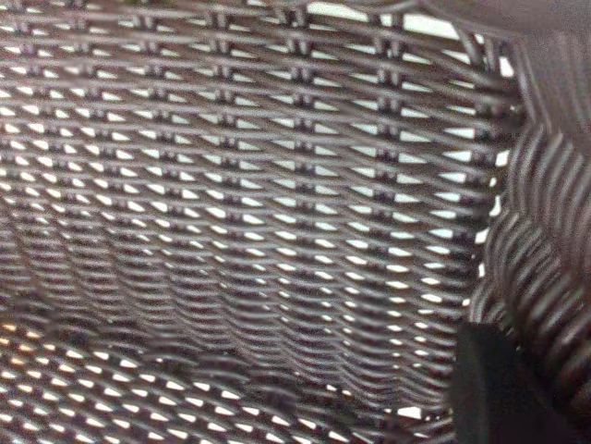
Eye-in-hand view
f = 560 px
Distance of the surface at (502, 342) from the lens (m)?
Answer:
Approx. 0.114 m
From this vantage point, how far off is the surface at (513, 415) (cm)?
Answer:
Approx. 8.9 cm
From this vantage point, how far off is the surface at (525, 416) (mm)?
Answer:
Approx. 89 mm
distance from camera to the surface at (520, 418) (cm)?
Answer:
Approx. 8.9 cm
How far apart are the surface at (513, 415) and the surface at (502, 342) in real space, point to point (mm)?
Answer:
Approx. 26 mm
